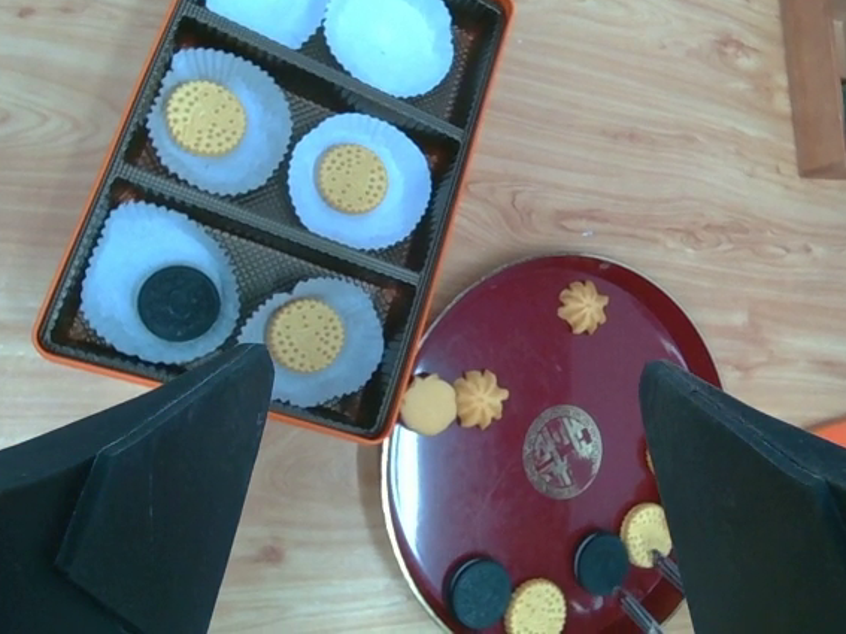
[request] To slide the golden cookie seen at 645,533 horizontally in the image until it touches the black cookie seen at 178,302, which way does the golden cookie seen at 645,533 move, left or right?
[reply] Left
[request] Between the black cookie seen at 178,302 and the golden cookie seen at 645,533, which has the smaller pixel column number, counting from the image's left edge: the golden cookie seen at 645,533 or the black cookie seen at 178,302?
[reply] The black cookie
